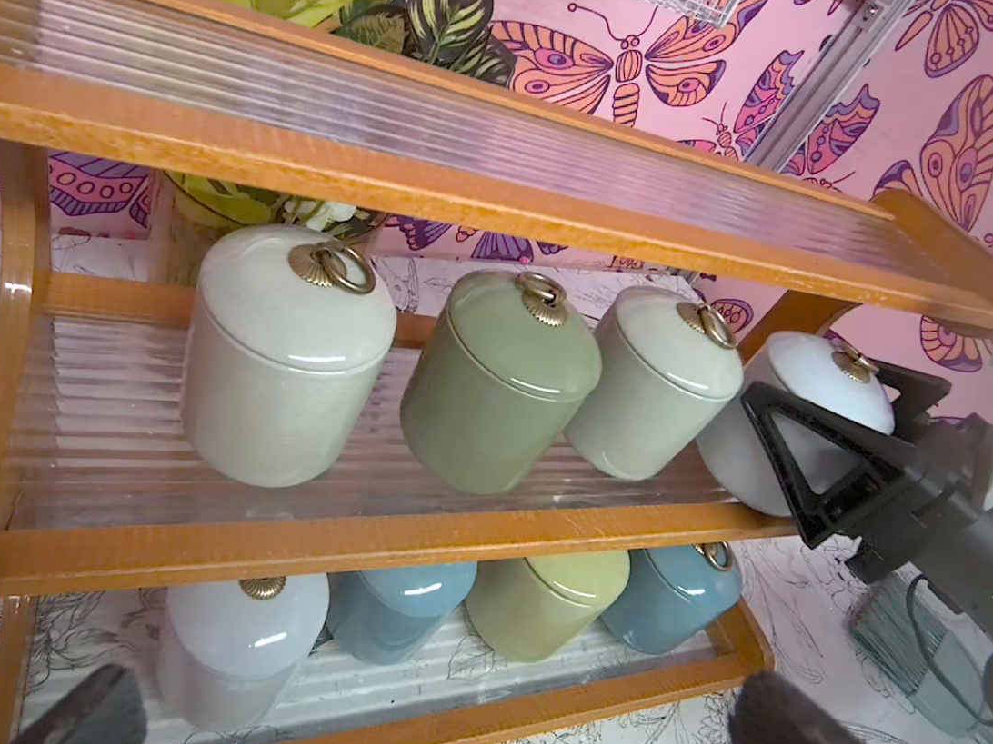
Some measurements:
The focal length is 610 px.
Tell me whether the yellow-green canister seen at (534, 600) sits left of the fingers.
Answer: No.
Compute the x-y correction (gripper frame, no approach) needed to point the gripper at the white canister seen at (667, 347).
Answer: 11 cm right, 4 cm down.
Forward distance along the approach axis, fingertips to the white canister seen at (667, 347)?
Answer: Approx. 20 cm.
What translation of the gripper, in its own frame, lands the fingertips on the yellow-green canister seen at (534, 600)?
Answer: 5 cm right, 19 cm down, 20 cm forward.
